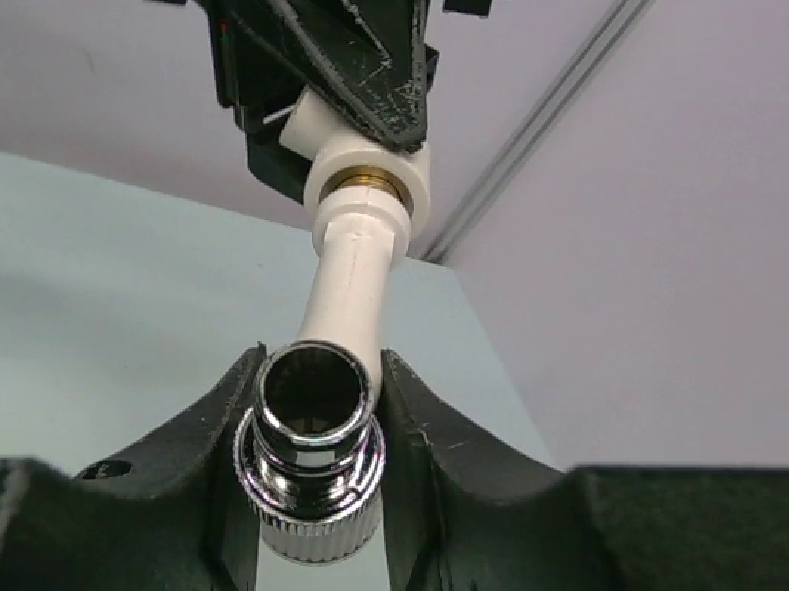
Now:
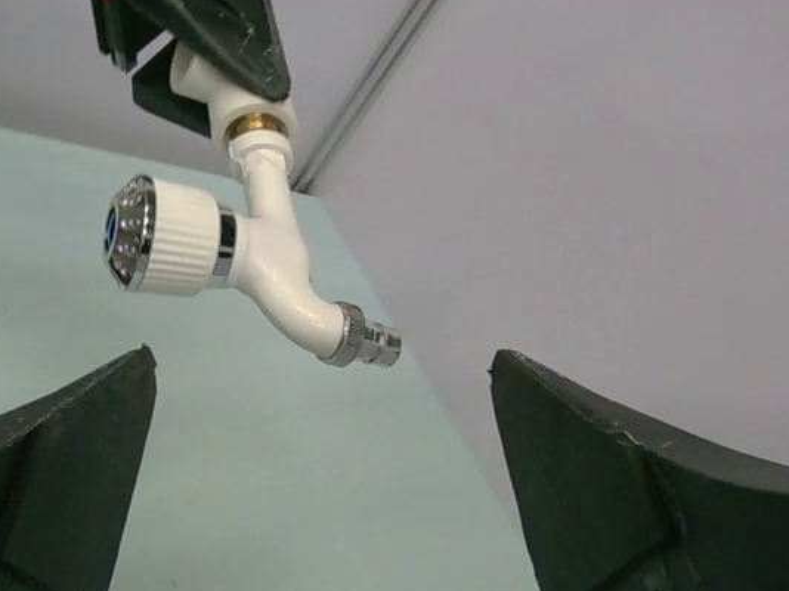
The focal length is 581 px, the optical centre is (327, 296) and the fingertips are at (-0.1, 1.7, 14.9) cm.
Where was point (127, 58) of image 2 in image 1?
[246, 113]
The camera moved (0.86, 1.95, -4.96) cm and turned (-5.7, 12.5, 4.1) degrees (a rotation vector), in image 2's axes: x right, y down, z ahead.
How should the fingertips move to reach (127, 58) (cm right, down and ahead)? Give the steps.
Same point in image 1: (246, 113)
Lens distortion: too large to triangulate
Depth by eye ~ 27.7 cm
Right of the camera ~ -9.6 cm
Down from the camera ~ -11.5 cm
Offset = (right, down, depth) - fingertips = (-9.6, -11.5, 27.7) - (-0.1, 1.7, 14.9) = (-9.5, -13.2, 12.8) cm
Between the fingers? no
